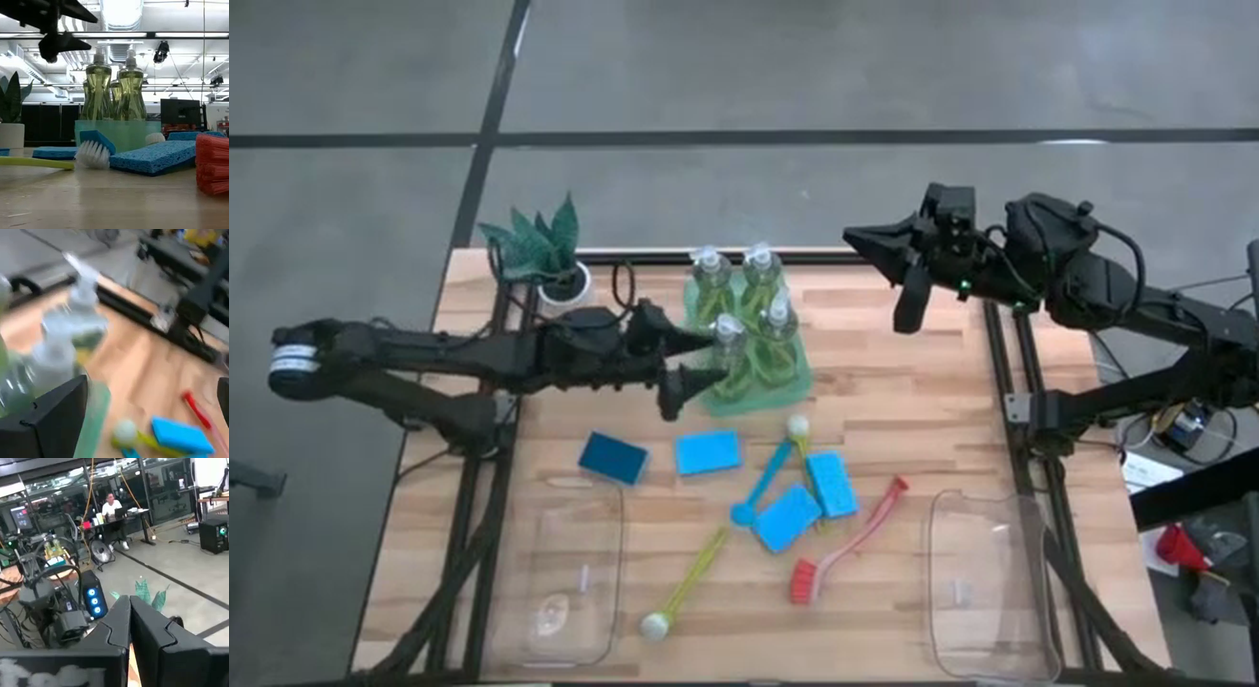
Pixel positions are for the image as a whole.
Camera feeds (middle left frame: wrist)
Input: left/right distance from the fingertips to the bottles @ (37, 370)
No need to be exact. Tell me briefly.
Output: Best guess: 107 mm to the left.
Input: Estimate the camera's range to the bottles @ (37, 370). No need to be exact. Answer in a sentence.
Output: The camera is 206 mm from the bottles @ (37, 370).
